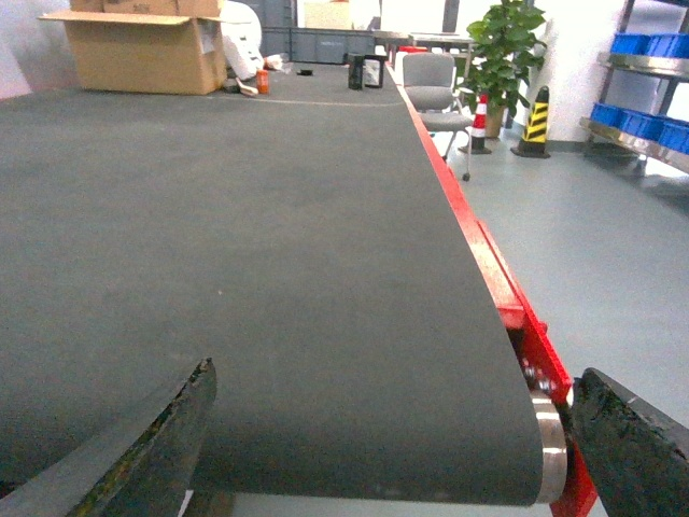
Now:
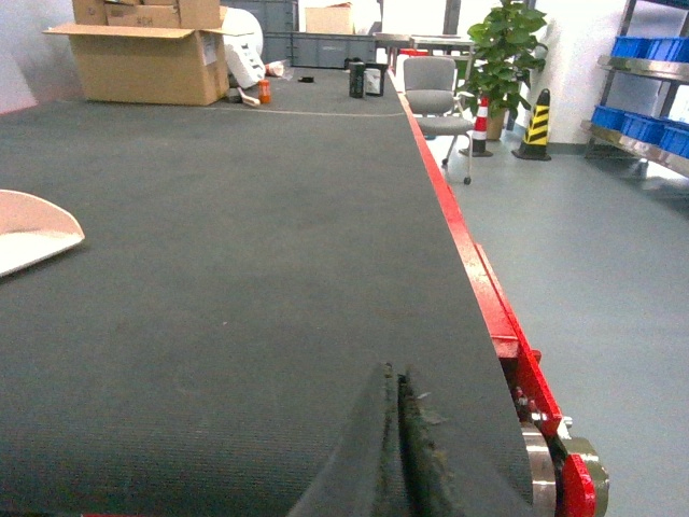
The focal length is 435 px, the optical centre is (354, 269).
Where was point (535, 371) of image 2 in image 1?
[543, 340]
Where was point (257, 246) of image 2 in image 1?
[254, 221]
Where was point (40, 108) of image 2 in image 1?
[34, 95]
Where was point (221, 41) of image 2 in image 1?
[219, 31]
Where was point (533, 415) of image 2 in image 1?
[541, 384]
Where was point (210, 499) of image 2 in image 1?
[202, 465]
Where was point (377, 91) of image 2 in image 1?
[376, 82]
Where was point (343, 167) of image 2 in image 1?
[343, 151]
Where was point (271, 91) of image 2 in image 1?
[270, 81]
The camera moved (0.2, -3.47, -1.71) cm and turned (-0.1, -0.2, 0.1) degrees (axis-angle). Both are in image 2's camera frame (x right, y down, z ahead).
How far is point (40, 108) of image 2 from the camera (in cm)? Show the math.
In image 1: (34, 95)
Lens distortion: small
Without the rotation = (34, 95) rotated by (0.1, 0.2, -0.1) degrees = (36, 95)
Disparity in y = 95 - 108 = -13 px
Pixels from centre = 95 - 269 = -174 px
Depth = (focal length × move down - pixels from centre × move ahead) / disparity = (435 × (-3.47) - (-174) × (-1.71)) / (-13) = (-1509.45 - 297.54) / (-13) = -1806.99 / (-13) = 139.0 cm
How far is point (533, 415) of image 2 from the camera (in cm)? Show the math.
In image 1: (541, 384)
Lens distortion: small
Without the rotation = (541, 384) rotated by (0.1, 0.2, -0.1) degrees = (543, 383)
Disparity in y = 383 - 415 = -32 px
Pixels from centre = 383 - 269 = 114 px
Depth = (focal length × move down - pixels from centre × move ahead) / disparity = (435 × (-3.47) - 114 × (-1.71)) / (-32) = (-1509.45 - (-194.94)) / (-32) = -1314.51 / (-32) = 41.1 cm
